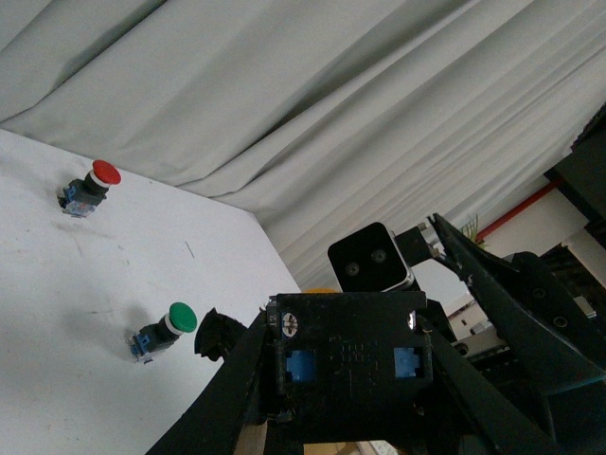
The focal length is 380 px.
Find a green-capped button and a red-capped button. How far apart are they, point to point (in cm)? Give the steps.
Green-capped button: at (182, 315), depth ≈ 42.6 cm
Red-capped button: at (106, 172), depth ≈ 46.8 cm
Offset across the image ≈ 20.0 cm
Depth offset = 46.8 - 42.6 = 4.2 cm
Total distance = sqrt(offset across the image^2 + depth offset^2) = sqrt(20.0^2 + 4.2^2) = 20.4 cm
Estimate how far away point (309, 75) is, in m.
0.65
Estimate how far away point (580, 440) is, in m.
0.13
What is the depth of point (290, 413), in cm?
7.7
